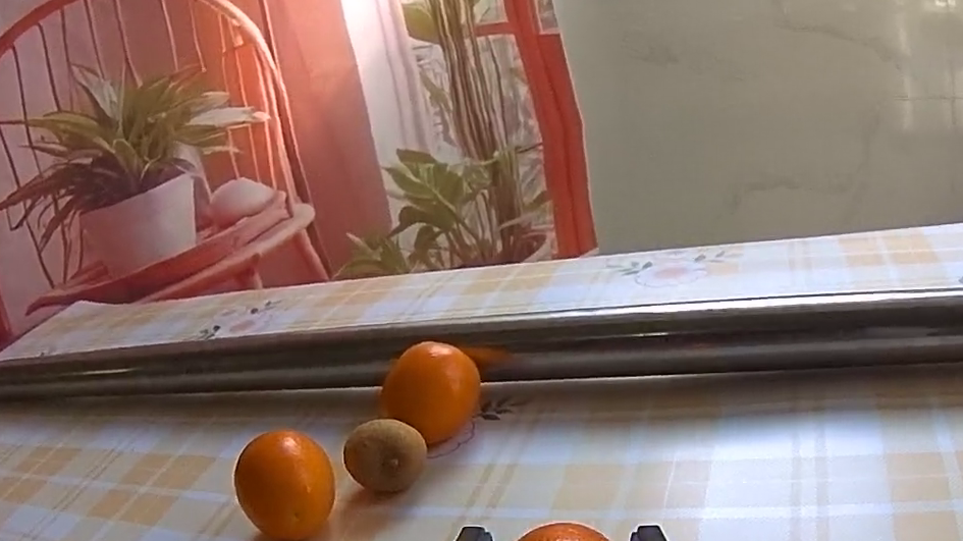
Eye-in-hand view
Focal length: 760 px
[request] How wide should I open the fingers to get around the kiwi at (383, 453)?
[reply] 2.8 cm
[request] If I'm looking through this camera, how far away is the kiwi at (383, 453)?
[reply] 25.2 cm
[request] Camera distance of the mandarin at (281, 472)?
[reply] 23.4 cm
